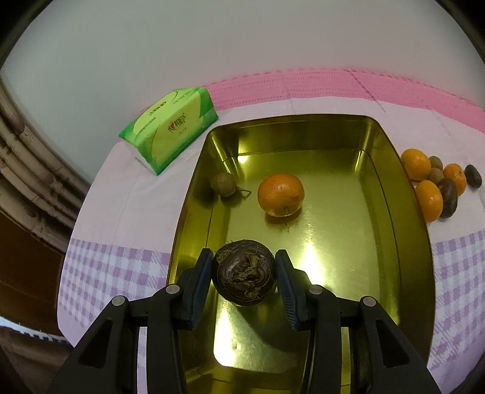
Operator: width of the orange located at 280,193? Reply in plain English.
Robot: From the image, the width of the orange located at 280,193 is estimated at 0.037 m.
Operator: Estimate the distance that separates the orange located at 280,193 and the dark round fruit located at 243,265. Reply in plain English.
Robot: The straight-line distance between the orange located at 280,193 and the dark round fruit located at 243,265 is 0.065 m.
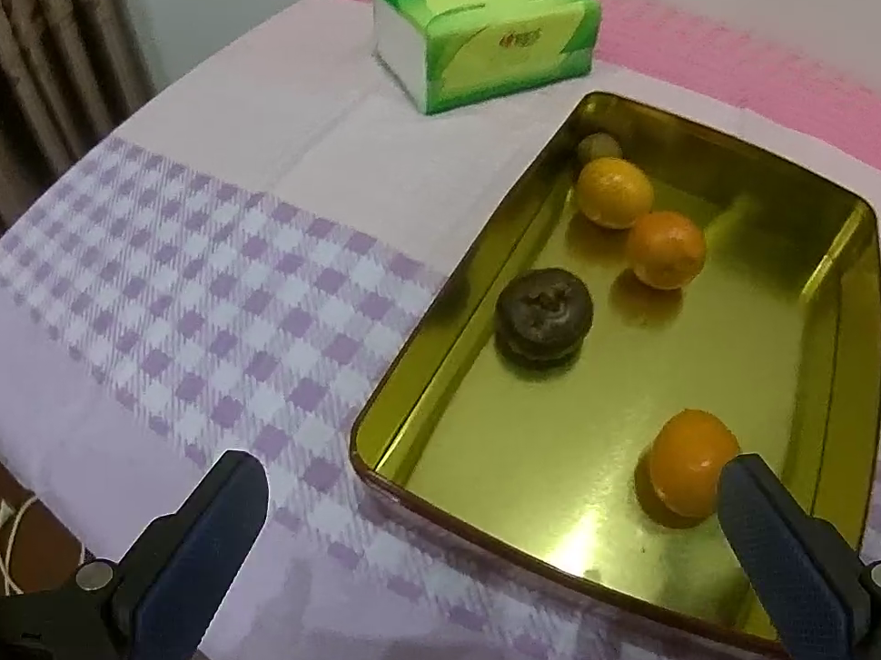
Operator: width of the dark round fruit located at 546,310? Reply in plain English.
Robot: From the image, the width of the dark round fruit located at 546,310 is estimated at 0.041 m.
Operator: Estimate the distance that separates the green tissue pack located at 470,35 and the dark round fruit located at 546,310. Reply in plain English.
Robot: The straight-line distance between the green tissue pack located at 470,35 and the dark round fruit located at 546,310 is 0.188 m.
